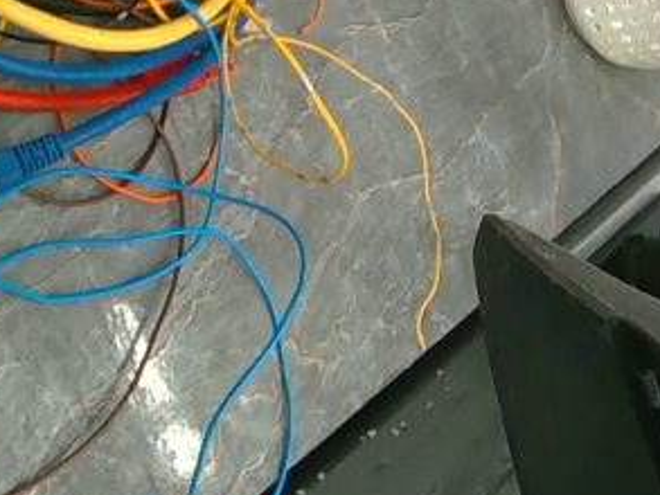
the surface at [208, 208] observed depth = 0.301 m
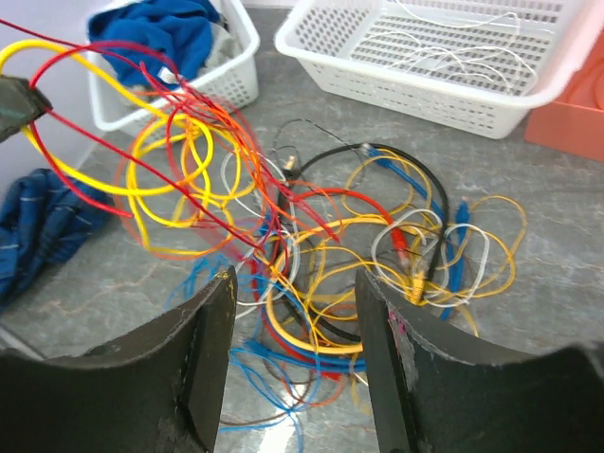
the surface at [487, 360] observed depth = 0.061 m
